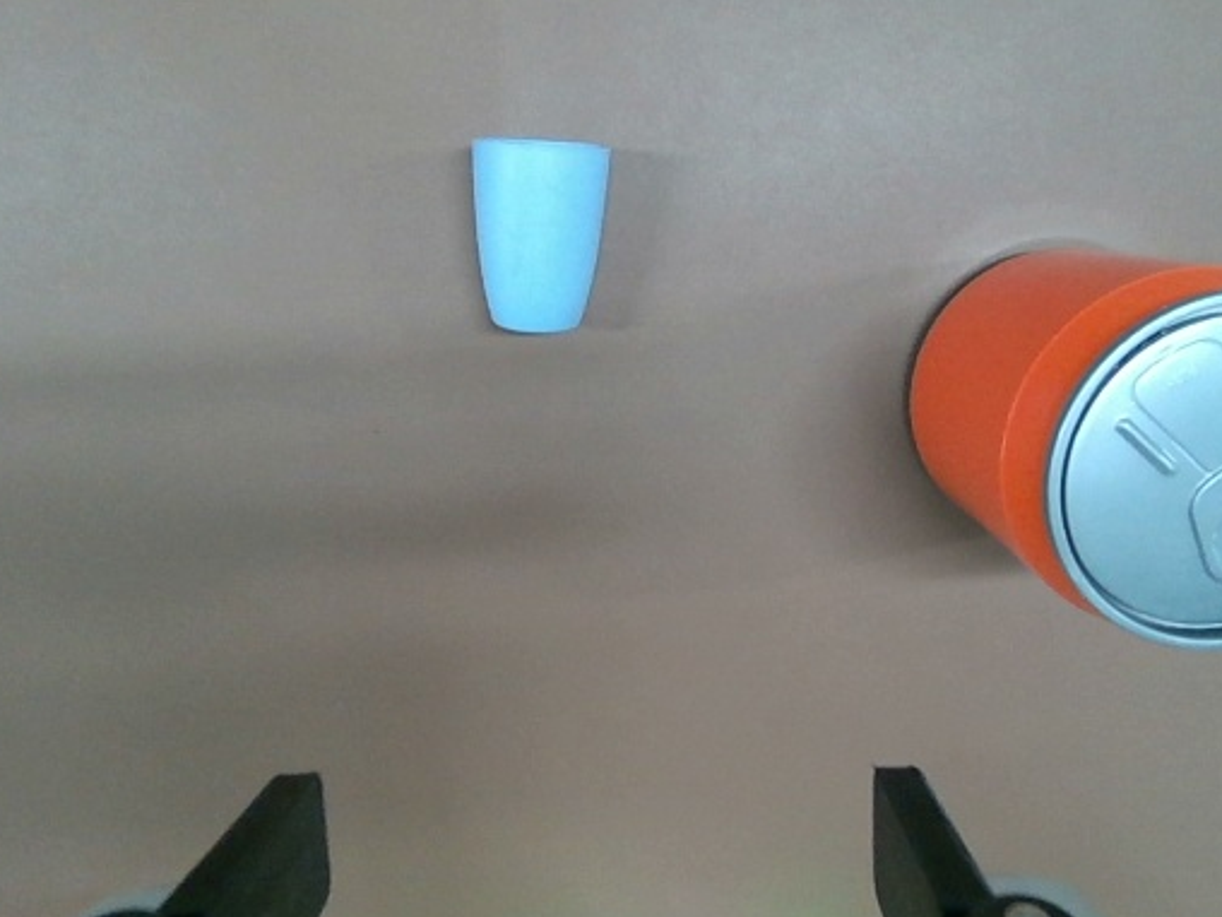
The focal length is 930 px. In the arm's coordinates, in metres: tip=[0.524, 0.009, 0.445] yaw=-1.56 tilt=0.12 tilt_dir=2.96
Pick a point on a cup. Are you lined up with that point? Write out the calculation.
Cup: at (542, 188)
Spot straight below the gripper: (654, 375)
Error right in the picture ≈ -0.059 m
Error up in the picture ≈ 0.115 m
Picture right, in the arm's axes = (cos(yaw), sin(yaw)) = (cos(-1.56), sin(-1.56)) = (0.011, -1.000)
Picture up, in the arm's axes = (-sin(yaw), cos(yaw)) = (1.000, 0.011)
Move = error right × picture right + error up × picture up = -0.059 × (0.011, -1.000) + 0.115 × (1.000, 0.011) = (0.114, 0.060) m
New position = tip + move = (0.524, 0.009) + (0.114, 0.060) = (0.638, 0.069) m
Distance to move = √(0.114² + 0.060²) = 0.129 m
Lined up (within 0.02 m)? 0.129 ≥ 0.02, so no
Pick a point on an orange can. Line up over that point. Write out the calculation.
Orange can: at (1182, 439)
Spot straight below the gripper: (654, 375)
Error right in the picture ≈ 0.233 m
Error up in the picture ≈ 0.001 m
Picture right, in the arm's axes = (cos(yaw), sin(yaw)) = (cos(-1.56), sin(-1.56)) = (0.011, -1.000)
Picture up, in the arm's axes = (-sin(yaw), cos(yaw)) = (1.000, 0.011)
Move = error right × picture right + error up × picture up = 0.233 × (0.011, -1.000) + 0.001 × (1.000, 0.011) = (0.004, -0.233) m
New position = tip + move = (0.524, 0.009) + (0.004, -0.233) = (0.528, -0.224) m
Distance to move = √(0.004² + (-0.233)²) = 0.233 m
Lined up before the move (within 0.02 m)? 0.233 ≥ 0.02, so no
